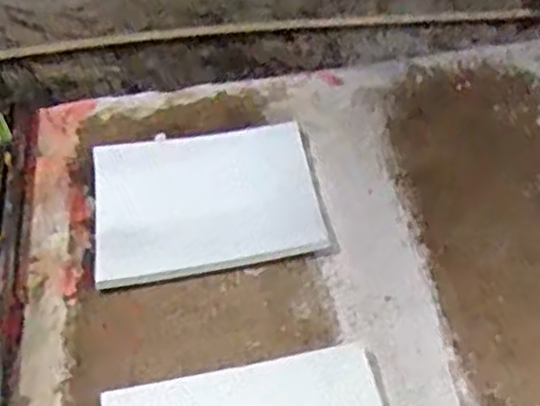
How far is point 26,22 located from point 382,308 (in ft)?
3.778

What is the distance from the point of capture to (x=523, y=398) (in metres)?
0.687

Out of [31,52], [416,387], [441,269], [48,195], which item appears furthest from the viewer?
[31,52]

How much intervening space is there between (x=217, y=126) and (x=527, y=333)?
0.477 meters

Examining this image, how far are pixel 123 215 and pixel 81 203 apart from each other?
0.189 ft

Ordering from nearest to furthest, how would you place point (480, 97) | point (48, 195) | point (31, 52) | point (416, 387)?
point (416, 387) < point (48, 195) < point (480, 97) < point (31, 52)

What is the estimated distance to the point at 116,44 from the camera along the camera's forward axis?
1.699 meters

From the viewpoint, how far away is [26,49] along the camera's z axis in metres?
1.653

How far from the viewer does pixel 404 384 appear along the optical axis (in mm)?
712

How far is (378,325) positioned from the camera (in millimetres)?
765

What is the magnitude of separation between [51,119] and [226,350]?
45.0cm

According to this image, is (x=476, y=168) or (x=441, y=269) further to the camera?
(x=476, y=168)

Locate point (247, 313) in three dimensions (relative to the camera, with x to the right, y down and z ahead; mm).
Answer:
(-24, 120, 787)

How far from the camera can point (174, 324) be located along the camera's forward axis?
0.775m

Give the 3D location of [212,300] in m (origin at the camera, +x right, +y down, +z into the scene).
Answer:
(-0.063, 0.107, 0.800)

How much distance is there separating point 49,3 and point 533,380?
4.223 ft

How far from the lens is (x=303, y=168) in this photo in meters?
0.925

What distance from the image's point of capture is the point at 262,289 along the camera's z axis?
807 mm

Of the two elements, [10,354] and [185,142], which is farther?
[185,142]

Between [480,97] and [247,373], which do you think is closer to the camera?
[247,373]

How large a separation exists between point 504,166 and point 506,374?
31.2cm

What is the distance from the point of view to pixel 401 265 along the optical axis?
2.694 feet

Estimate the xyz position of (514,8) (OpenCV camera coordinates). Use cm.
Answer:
(59.8, -47.3, 179.2)
